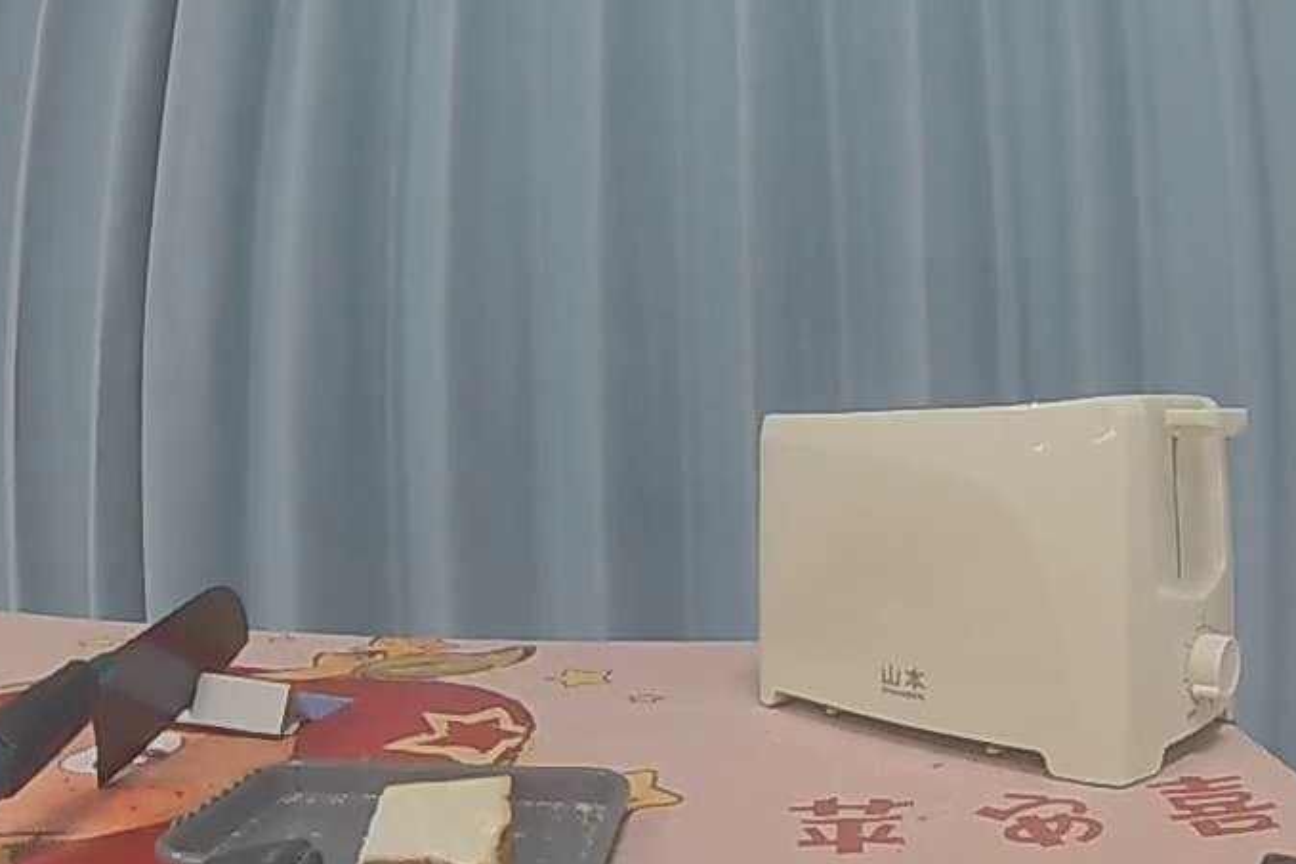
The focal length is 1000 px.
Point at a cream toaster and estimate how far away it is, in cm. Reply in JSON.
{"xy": [993, 578], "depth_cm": 42.2}
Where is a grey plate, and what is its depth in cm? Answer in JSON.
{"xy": [573, 811], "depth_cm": 36.5}
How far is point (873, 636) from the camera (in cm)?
47.0
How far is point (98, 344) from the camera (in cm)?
120.6
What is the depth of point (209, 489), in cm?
121.8
